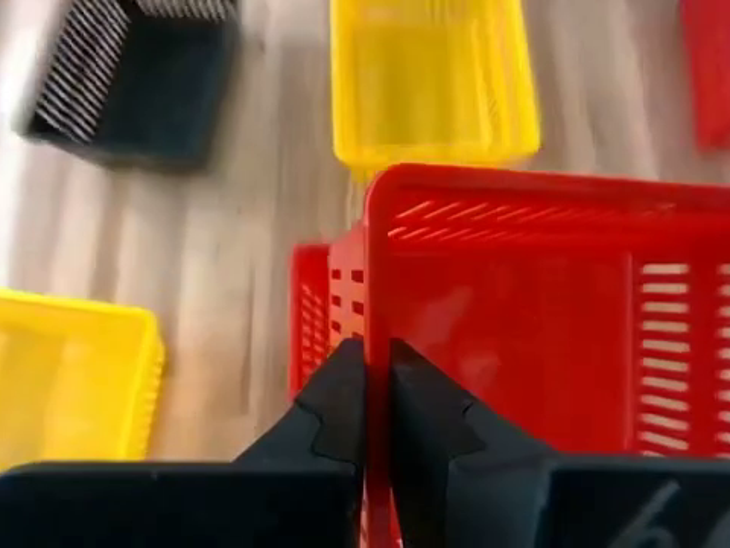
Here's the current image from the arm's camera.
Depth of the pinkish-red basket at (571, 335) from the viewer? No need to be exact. around 19cm
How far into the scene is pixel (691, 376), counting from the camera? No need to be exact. around 17cm
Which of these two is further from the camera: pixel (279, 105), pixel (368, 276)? pixel (279, 105)
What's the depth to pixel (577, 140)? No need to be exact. around 33cm
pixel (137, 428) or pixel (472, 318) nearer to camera pixel (472, 318)
